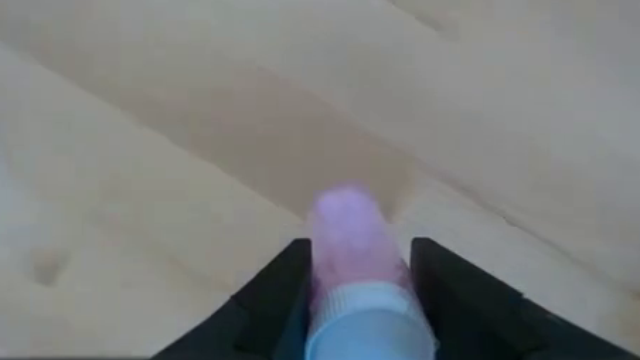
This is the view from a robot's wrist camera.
Input: The small pink medicine bottle located at (x=346, y=248) or the white cap located at (x=364, y=349): which one is nearer the camera?
[A] the white cap
[B] the small pink medicine bottle
Output: A
Input: what depth is pixel (x=596, y=177) at
[A] 7.3 in
[B] 3.4 in
[C] 33.1 in
[D] 15.6 in
Output: A
Input: depth of pixel (x=383, y=55) relative to pixel (x=551, y=340), how much more
[A] 9.8 in
[B] 4.7 in
Output: B
Input: distance from camera to pixel (x=426, y=312)?
[A] 2.0 in
[B] 3.8 in
Output: B
Input: What is the Euclidean distance between pixel (x=196, y=131) and the small pink medicine bottle located at (x=346, y=248)?
[A] 4.3 in
[B] 2.3 in
Output: A
